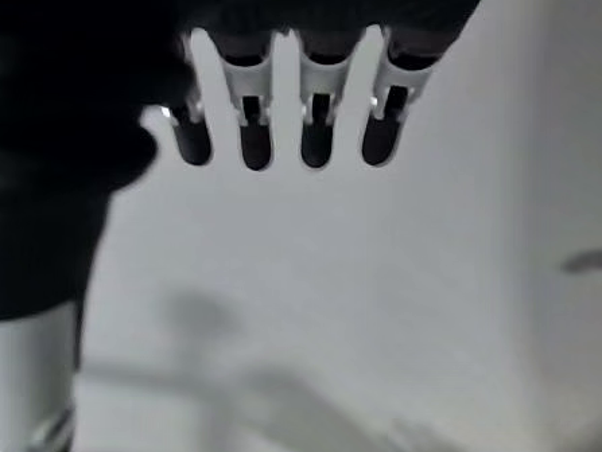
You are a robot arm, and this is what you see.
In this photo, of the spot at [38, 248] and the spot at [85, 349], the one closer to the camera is the spot at [38, 248].
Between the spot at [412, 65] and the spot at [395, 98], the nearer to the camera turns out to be the spot at [412, 65].
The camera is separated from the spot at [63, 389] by 7.7 centimeters.
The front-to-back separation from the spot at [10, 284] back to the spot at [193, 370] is 30.8 centimeters.
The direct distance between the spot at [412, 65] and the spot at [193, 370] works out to 32.3 centimeters.
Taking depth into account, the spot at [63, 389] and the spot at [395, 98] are 14.1 centimeters apart.
